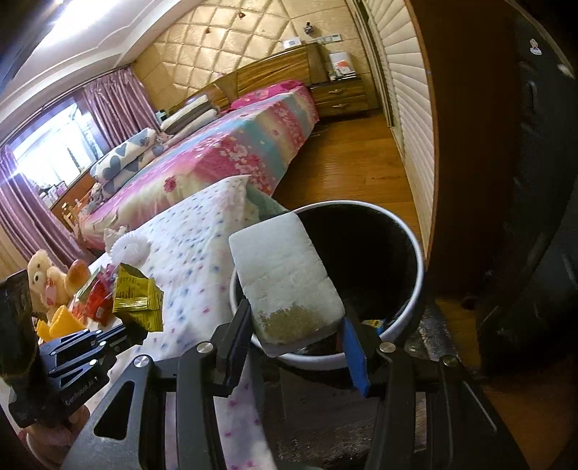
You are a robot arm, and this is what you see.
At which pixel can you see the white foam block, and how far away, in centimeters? (285, 278), 11.7 centimeters
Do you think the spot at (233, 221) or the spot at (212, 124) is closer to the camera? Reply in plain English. Of the spot at (233, 221) and the spot at (212, 124), the one in front from the camera's view is the spot at (233, 221).
